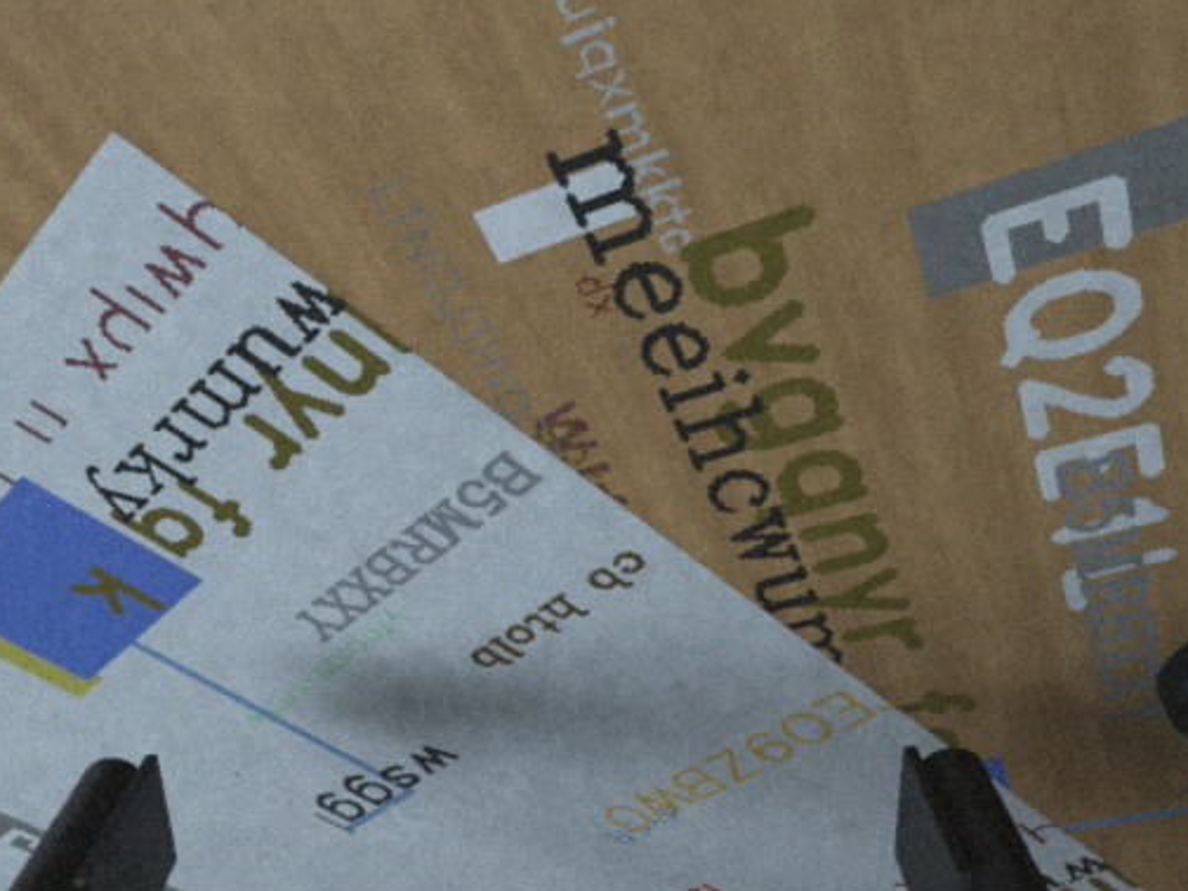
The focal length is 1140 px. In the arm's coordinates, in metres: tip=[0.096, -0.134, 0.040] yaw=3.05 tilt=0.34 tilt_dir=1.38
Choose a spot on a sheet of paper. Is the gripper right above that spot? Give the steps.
Sheet of paper: at (335, 670)
Where the gripper would land: (538, 649)
Gap right in the picture: about -0.032 m
Gap up in the picture: about -0.005 m
Picture right, in the arm's axes = (cos(yaw), sin(yaw)) = (cos(3.05), sin(3.05)) = (-0.996, 0.091)
Picture up, in the arm's axes = (-sin(yaw), cos(yaw)) = (-0.091, -0.996)
Move = gap right * picture right + gap up * picture up = -0.032 * (-0.996, 0.091) + (-0.005) * (-0.091, -0.996) = (0.032, 0.002) m
Target = tip + move = (0.096, -0.134) + (0.032, 0.002) = (0.128, -0.132) m
Length of the move = sqrt(0.032^2 + 0.002^2) = 0.032 m
Lined up (within 0.02 m)? 0.032 >= 0.02, so no
